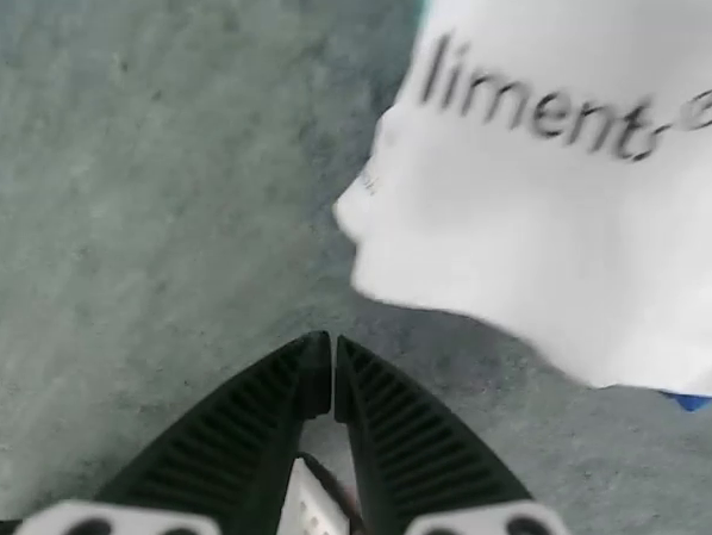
**Question:** Work out which of pixel [30, 316] and the white shirt @ [569, 201] is closer to the camera. Tell me briefly.
**Answer:** Looks like the white shirt @ [569, 201].

**Question:** Estimate the distance between the camera and pixel [364, 365]. Tell me briefly.
**Answer:** Estimated at 12.3 cm.

**Question:** Would pixel [653, 18] be more than 25 cm from the camera in this shot? Yes or no?
**Answer:** No

**Question:** Estimate how far from the lens pixel [593, 271] is. Tell me briefly.
**Answer:** Somewhere near 16.6 cm.

